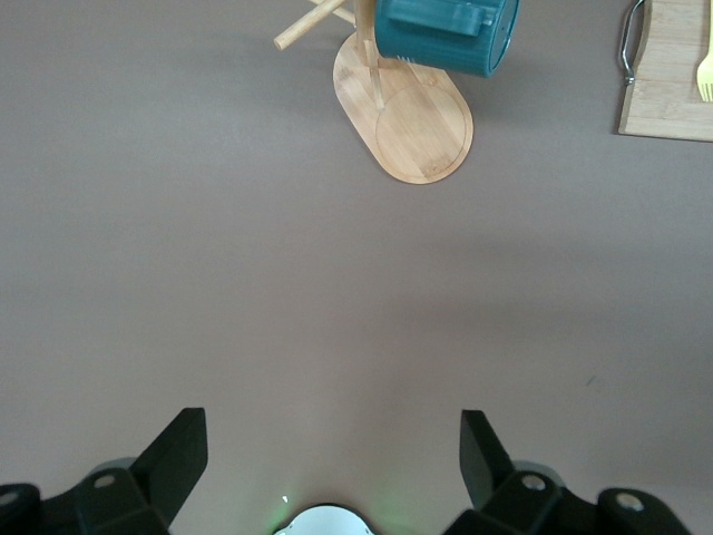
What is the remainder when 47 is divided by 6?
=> The remainder is 5.
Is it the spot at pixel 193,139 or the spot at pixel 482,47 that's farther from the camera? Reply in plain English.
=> It's the spot at pixel 193,139.
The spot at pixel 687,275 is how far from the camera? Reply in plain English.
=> 61.7 centimeters.
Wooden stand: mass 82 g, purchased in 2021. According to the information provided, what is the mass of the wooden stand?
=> The mass of the wooden stand is given as 82 g.
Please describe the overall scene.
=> A mug hangs on a wooden stand near the top of the view, and part of a wooden board with a metal handle and a fork on it is visible at the upper right. Two black gripper fingers extend into the view from the bottom, with a pale rounded object between them. Most of the surface in between is empty.
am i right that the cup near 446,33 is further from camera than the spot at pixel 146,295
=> no
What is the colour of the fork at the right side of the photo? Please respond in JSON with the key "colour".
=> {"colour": "yellow"}
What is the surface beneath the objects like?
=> The objects are on a plain, smooth grey surface.
